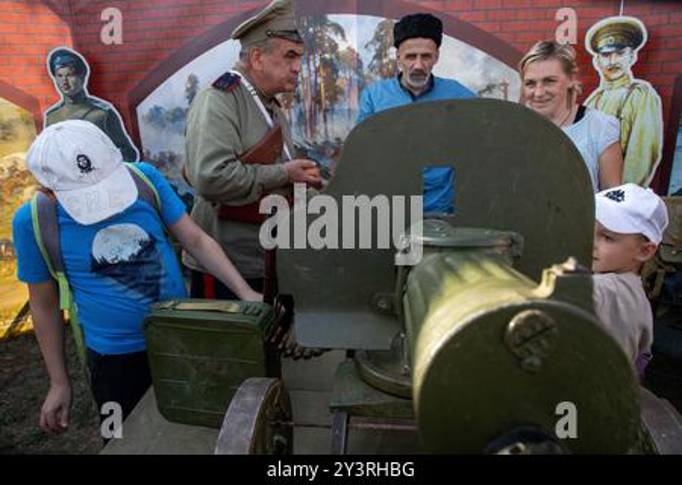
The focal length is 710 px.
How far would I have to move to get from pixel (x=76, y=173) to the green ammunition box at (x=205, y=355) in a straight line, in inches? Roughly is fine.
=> 21
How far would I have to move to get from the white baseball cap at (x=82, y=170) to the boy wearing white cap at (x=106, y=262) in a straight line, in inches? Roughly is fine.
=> 9
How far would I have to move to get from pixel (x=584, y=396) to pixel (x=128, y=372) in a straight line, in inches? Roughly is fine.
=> 49
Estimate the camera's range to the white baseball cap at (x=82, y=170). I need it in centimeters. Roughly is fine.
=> 172
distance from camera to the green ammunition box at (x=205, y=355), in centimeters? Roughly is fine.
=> 178
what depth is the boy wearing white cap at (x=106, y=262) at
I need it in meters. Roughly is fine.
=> 1.79
